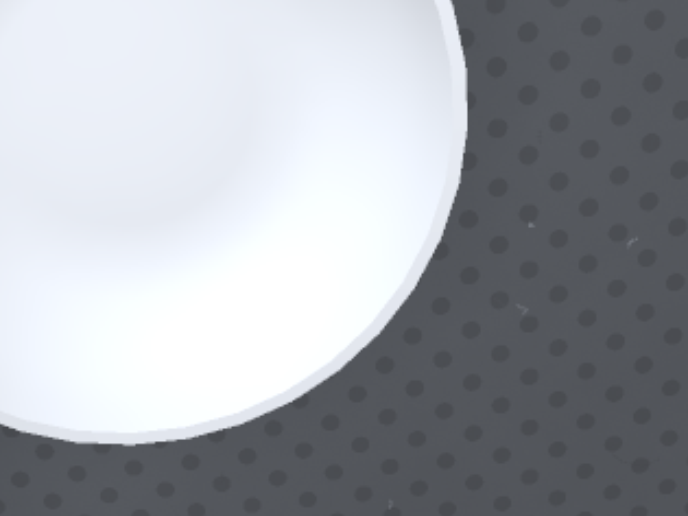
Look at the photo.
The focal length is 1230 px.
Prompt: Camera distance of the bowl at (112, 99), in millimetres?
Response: 274 mm

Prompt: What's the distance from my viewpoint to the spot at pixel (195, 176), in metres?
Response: 0.283 m

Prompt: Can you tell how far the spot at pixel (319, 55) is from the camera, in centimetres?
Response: 27.4 cm

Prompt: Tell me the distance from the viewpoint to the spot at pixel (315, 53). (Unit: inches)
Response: 10.8 in

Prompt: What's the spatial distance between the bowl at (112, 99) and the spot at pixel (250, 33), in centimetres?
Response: 3.4 cm

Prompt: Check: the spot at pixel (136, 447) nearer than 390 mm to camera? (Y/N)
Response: Y

